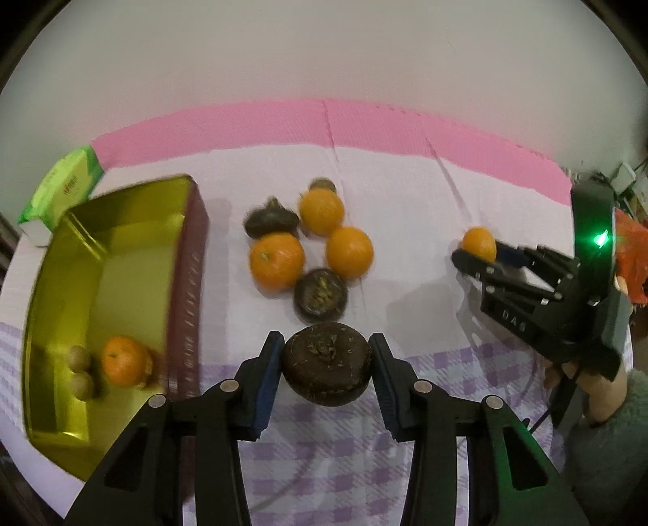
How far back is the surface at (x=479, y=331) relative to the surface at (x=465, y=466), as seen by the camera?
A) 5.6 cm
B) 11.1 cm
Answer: A) 5.6 cm
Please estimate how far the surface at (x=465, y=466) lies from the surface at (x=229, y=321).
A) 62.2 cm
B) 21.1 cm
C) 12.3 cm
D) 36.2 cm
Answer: B) 21.1 cm
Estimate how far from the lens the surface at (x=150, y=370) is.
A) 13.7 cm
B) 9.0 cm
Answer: A) 13.7 cm
